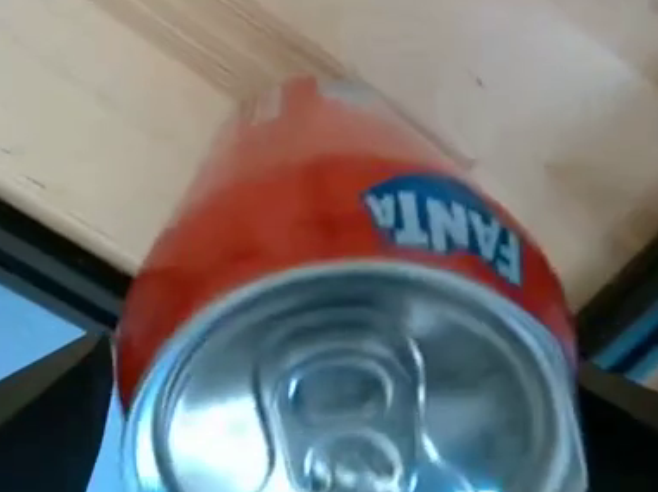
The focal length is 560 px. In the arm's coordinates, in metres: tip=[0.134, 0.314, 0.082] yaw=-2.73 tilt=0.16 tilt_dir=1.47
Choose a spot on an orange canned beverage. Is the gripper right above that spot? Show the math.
Orange canned beverage: pixel (347, 349)
Where the gripper would land: (314, 360)
Error right in the picture ~ 0.003 m
Error up in the picture ~ 0.026 m
Picture right, in the arm's axes = (cos(yaw), sin(yaw)) = (cos(-2.73), sin(-2.73)) = (-0.916, -0.400)
Picture up, in the arm's axes = (-sin(yaw), cos(yaw)) = (0.400, -0.916)
Move = error right * picture right + error up * picture up = 0.003 * (-0.916, -0.400) + 0.026 * (0.400, -0.916) = (0.008, -0.025) m
New position = tip + move = (0.134, 0.314) + (0.008, -0.025) = (0.142, 0.289) m
Length of the move = sqrt(0.008**2 + (-0.025)**2) = 0.026 m
Lined up (within 0.02 m)? 0.026 >= 0.02, so no
